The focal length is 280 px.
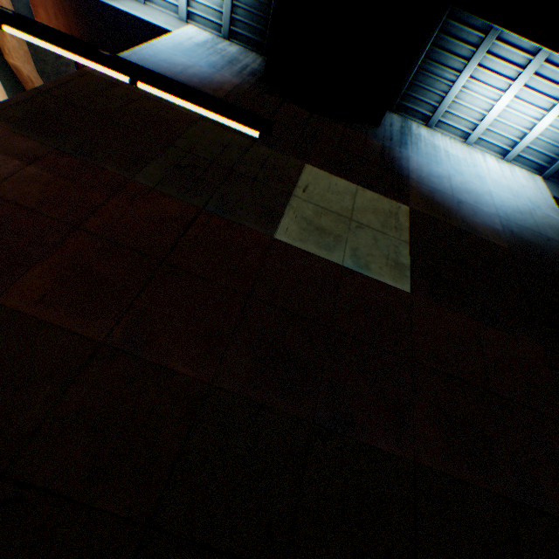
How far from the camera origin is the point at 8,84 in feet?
40.2

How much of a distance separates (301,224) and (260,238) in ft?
3.49

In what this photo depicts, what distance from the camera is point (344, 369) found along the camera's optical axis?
438cm

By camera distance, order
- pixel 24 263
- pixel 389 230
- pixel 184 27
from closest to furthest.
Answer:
pixel 24 263 → pixel 389 230 → pixel 184 27

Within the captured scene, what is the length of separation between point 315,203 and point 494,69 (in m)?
9.26

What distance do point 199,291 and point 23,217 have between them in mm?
2993

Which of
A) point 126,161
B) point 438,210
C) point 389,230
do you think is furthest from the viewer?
point 438,210

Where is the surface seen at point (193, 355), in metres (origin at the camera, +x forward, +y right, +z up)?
(3.90, -1.20, -1.07)

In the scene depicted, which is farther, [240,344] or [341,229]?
[341,229]

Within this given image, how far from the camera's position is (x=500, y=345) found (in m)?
5.54

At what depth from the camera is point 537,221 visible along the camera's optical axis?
9102 millimetres

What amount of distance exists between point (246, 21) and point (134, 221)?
1046 cm

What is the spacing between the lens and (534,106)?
1016cm

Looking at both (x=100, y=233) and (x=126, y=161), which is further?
(x=126, y=161)

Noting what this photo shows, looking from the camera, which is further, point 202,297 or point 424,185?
point 424,185

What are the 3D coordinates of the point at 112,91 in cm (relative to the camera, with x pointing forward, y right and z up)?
(698, -418, 470)

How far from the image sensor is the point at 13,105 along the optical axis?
228 inches

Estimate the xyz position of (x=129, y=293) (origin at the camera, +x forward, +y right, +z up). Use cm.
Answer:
(416, -223, -21)

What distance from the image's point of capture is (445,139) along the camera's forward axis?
36.4ft

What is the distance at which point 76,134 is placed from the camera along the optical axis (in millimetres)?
5785

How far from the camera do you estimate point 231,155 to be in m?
6.79

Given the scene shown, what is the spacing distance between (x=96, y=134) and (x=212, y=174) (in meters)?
2.54

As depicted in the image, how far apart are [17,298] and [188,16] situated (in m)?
12.8
